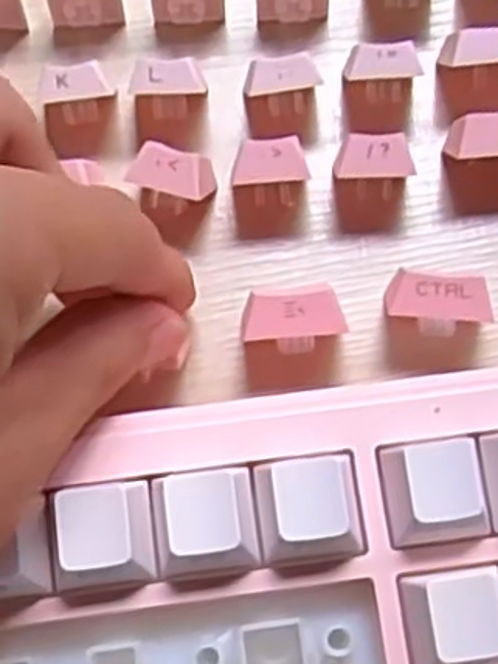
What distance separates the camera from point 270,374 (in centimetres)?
21.2

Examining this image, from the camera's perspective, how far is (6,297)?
0.129 m

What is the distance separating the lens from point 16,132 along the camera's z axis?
17.5cm

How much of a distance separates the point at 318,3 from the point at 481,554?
141mm

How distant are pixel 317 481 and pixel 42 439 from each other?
0.155 feet

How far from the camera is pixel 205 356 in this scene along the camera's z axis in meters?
0.213

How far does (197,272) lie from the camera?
8.64 inches

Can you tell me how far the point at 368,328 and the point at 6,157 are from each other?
0.285ft

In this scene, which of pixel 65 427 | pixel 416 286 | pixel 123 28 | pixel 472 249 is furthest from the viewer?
pixel 123 28

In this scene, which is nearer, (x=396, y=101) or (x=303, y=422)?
(x=303, y=422)

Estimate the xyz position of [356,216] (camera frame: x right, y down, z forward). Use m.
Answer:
(0.025, -0.027, 0.224)

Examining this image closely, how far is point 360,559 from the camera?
168 millimetres

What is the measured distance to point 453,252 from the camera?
8.70 inches

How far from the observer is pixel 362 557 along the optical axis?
0.552 feet

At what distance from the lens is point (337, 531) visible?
6.35 inches

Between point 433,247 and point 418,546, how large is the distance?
3.16 inches

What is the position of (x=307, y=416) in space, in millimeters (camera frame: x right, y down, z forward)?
(11, 16, 179)

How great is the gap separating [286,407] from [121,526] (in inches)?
1.59

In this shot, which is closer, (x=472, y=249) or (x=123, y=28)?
(x=472, y=249)

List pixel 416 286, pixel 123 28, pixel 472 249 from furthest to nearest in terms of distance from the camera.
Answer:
pixel 123 28 → pixel 472 249 → pixel 416 286

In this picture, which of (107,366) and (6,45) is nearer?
(107,366)

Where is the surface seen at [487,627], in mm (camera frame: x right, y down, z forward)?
(41, 50, 156)

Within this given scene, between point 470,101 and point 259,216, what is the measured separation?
61mm
